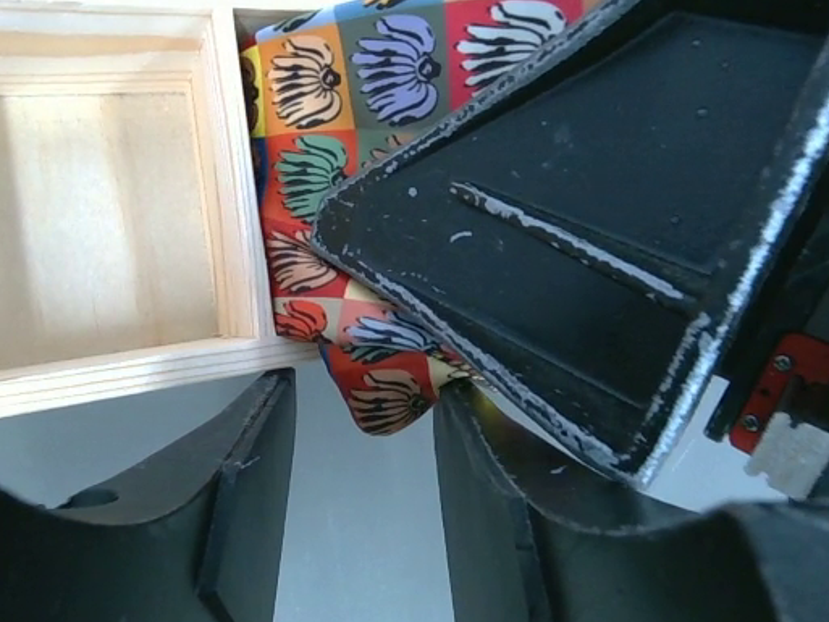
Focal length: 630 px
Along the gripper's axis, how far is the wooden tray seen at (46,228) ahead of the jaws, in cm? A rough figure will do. 4
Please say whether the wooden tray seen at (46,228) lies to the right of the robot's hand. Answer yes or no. no
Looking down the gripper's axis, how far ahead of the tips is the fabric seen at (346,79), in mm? 32
